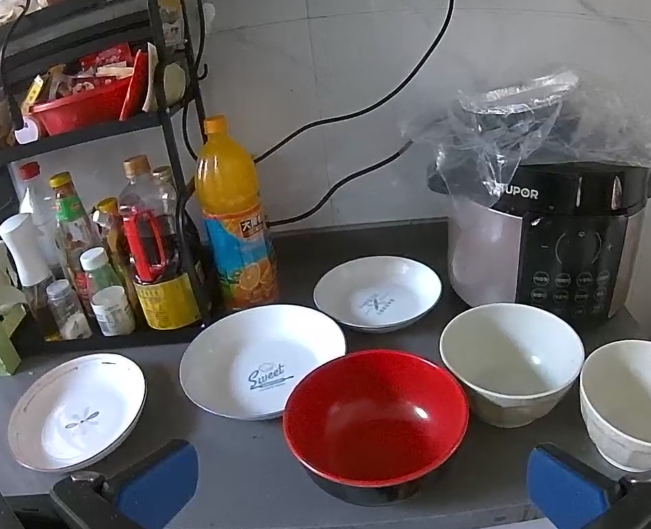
Operator: Is it the case that the flower plate at x=77, y=412 lies farther from the camera than the small plate at x=378, y=293? (Y/N)
Robot: N
Operator: When you look at this photo, can you tell me which of the two, the point at x=484, y=65 or the bagged rice cooker at x=561, y=226, is positioned farther away from the camera that took it?
Robot: The point at x=484, y=65 is the farther one.
Operator: Find the depth of the red bowl at x=376, y=415.
Robot: Somewhere near 20.3 inches.
Operator: Roughly how far is the small plate at x=378, y=293 from the red bowl at x=376, y=415 in the actual scene?
Robot: About 10.4 inches.
